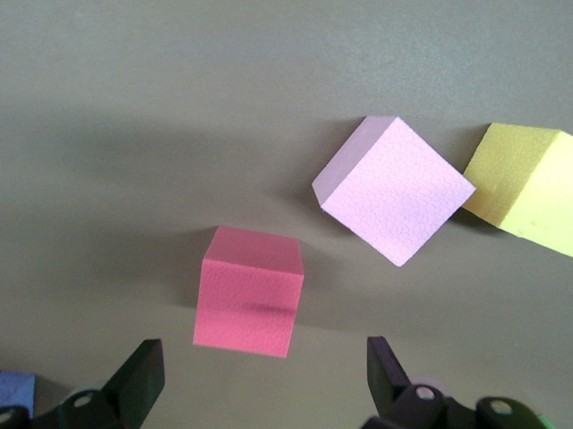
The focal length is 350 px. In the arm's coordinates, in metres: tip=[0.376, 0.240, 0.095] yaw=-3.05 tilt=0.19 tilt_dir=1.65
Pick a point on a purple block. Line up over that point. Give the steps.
Purple block: pixel (16, 384)
Where the gripper would land: (269, 295)
Error right in the image ≈ -0.208 m
Error up in the image ≈ -0.103 m
Image right, in the arm's axes = (cos(yaw), sin(yaw)) = (cos(-3.05), sin(-3.05)) = (-0.996, -0.091)
Image up, in the arm's axes = (-sin(yaw), cos(yaw)) = (0.091, -0.996)
Move = error right × image right + error up × image up = -0.208 × (-0.996, -0.091) + (-0.103) × (0.091, -0.996) = (0.198, 0.122) m
Goal = tip + move = (0.376, 0.240) + (0.198, 0.122) = (0.574, 0.362) m
Length of the move = √(0.198² + 0.122²) = 0.233 m
Lined up to begin with (within 0.02 m)? 0.233 ≥ 0.02, so no
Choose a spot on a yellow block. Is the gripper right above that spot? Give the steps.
Yellow block: pixel (520, 169)
Where the gripper would land: (269, 295)
Error right in the image ≈ 0.142 m
Error up in the image ≈ 0.072 m
Image right, in the arm's axes = (cos(yaw), sin(yaw)) = (cos(-3.05), sin(-3.05)) = (-0.996, -0.091)
Image up, in the arm's axes = (-sin(yaw), cos(yaw)) = (0.091, -0.996)
Move = error right × image right + error up × image up = 0.142 × (-0.996, -0.091) + 0.072 × (0.091, -0.996) = (-0.135, -0.085) m
Goal = tip + move = (0.376, 0.240) + (-0.135, -0.085) = (0.241, 0.155) m
Length of the move = √((-0.135)² + (-0.085)²) = 0.160 m
Lined up (within 0.02 m)? 0.160 ≥ 0.02, so no
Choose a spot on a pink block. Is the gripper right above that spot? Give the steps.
Pink block: pixel (387, 185)
Where the gripper would land: (269, 295)
Error right in the image ≈ 0.063 m
Error up in the image ≈ 0.066 m
Image right, in the arm's axes = (cos(yaw), sin(yaw)) = (cos(-3.05), sin(-3.05)) = (-0.996, -0.091)
Image up, in the arm's axes = (-sin(yaw), cos(yaw)) = (0.091, -0.996)
Move = error right × image right + error up × image up = 0.063 × (-0.996, -0.091) + 0.066 × (0.091, -0.996) = (-0.057, -0.071) m
Goal = tip + move = (0.376, 0.240) + (-0.057, -0.071) = (0.319, 0.169) m
Length of the move = √((-0.057)² + (-0.071)²) = 0.091 m
Lined up (within 0.02 m)? 0.091 ≥ 0.02, so no
